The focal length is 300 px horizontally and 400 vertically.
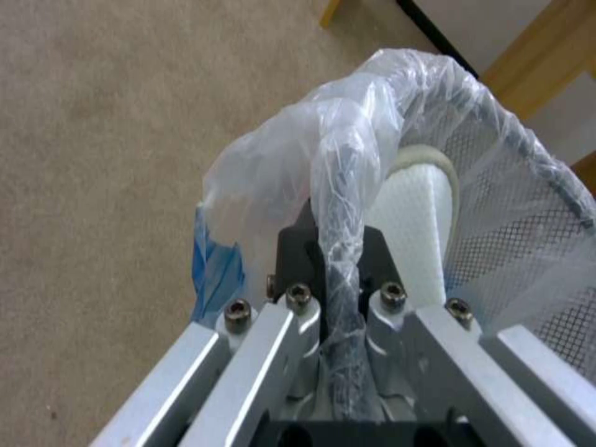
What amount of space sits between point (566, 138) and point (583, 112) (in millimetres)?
106

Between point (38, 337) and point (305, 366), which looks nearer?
point (305, 366)

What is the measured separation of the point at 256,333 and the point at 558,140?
6.223 feet

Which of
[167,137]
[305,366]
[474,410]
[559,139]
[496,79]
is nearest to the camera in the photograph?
[474,410]

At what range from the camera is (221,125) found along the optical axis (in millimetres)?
595

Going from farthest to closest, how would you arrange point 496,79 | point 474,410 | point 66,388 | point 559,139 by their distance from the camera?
point 559,139 → point 496,79 → point 66,388 → point 474,410

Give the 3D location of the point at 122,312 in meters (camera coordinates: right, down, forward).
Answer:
(-0.231, 0.088, 0.396)

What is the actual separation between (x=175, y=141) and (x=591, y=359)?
1.820ft

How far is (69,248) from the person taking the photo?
15.46 inches

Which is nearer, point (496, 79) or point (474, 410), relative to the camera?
point (474, 410)

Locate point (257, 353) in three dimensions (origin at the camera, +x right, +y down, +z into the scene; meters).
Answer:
(-0.009, 0.024, 0.074)

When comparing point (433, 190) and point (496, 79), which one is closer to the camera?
point (433, 190)

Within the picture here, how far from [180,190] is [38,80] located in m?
0.239

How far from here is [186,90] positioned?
0.585 meters

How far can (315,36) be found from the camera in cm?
89.3

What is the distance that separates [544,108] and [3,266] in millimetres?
1870

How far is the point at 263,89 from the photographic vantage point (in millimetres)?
695

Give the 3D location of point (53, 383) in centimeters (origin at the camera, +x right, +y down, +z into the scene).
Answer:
(-27.6, 13.7, 33.7)

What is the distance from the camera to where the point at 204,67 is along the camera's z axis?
62.9 cm

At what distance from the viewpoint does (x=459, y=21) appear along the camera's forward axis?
1330 mm

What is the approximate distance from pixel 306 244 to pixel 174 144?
480mm

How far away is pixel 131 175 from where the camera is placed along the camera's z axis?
471 mm

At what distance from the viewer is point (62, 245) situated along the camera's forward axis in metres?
0.390
